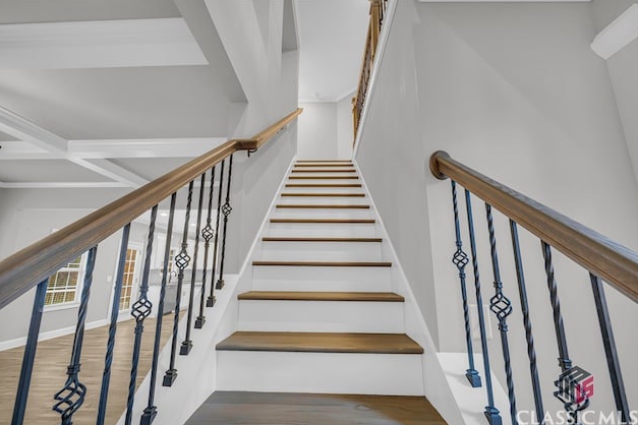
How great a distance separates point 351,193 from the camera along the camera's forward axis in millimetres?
3323

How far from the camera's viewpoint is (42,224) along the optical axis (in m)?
4.92

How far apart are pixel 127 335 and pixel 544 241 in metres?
6.29

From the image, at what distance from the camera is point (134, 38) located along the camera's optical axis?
59.7 inches

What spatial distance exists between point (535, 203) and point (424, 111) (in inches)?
28.1

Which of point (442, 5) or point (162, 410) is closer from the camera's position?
point (162, 410)

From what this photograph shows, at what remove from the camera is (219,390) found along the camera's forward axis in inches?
51.2

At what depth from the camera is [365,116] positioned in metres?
3.40

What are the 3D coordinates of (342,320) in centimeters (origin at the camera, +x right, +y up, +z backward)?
(13, -58, -158)

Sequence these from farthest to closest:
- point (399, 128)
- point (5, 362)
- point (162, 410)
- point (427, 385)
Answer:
point (5, 362) > point (399, 128) > point (427, 385) > point (162, 410)

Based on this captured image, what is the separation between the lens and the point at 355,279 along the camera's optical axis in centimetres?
189

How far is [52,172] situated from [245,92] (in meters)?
3.59

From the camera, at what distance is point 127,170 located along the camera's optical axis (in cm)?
382

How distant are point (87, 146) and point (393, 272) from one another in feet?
10.1

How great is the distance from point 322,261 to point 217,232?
0.81 meters

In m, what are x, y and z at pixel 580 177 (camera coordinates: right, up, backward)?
(1.12, 0.15, -1.28)

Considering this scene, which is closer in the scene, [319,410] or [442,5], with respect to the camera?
[319,410]

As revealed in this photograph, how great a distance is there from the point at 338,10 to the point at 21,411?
19.2ft

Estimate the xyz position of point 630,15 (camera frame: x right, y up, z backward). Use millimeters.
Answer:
(1316, 832, -1264)

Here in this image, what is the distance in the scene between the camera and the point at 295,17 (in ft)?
14.6

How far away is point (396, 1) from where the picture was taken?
1.68 m

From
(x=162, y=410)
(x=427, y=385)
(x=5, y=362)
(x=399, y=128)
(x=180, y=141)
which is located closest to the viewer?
(x=162, y=410)
